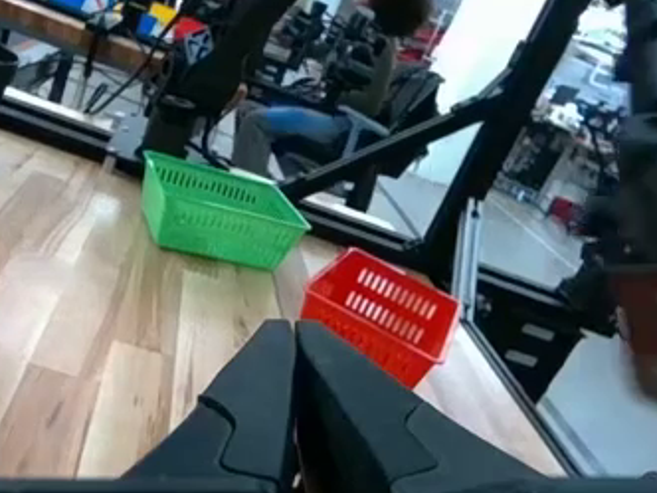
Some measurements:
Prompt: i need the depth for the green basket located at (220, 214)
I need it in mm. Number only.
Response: 607

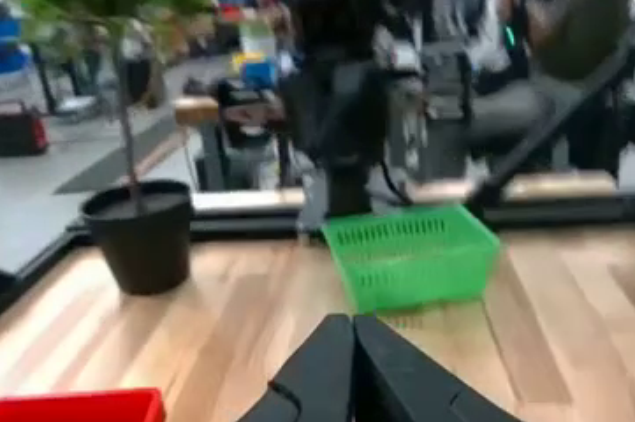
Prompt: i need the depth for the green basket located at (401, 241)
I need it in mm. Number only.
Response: 641

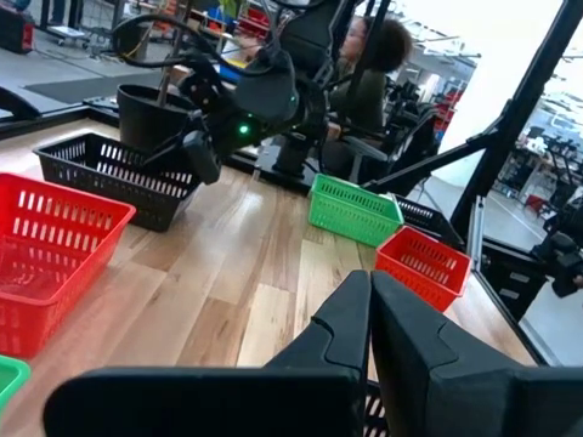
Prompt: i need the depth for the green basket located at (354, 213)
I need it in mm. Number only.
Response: 632

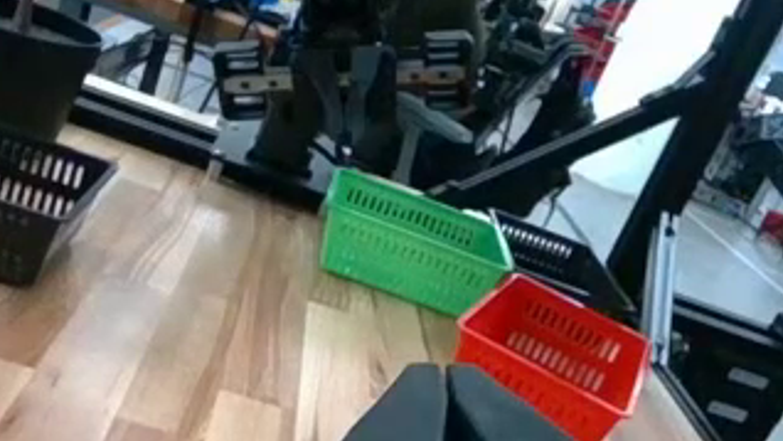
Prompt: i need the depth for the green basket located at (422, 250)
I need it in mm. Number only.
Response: 633

